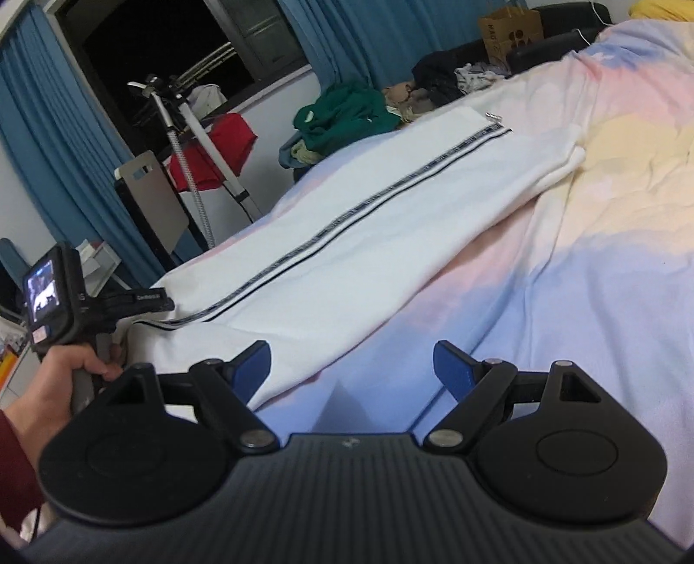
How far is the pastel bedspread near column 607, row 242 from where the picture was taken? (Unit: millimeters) The depth is 219 mm.
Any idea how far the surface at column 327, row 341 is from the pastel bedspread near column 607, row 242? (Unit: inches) That's roughly 10.6 in.
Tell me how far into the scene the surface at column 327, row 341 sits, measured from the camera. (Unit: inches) Depth: 10.9 in.
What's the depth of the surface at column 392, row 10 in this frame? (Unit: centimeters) I'd say 125.1 cm.
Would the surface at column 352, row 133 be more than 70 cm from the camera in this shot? Yes
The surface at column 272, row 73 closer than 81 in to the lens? Yes
